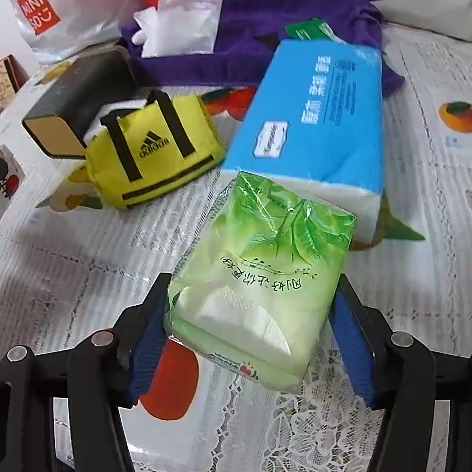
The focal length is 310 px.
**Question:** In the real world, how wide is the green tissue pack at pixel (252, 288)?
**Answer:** Around 6 cm, I'd say.

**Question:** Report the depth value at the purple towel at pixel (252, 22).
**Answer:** About 39 cm from the camera.

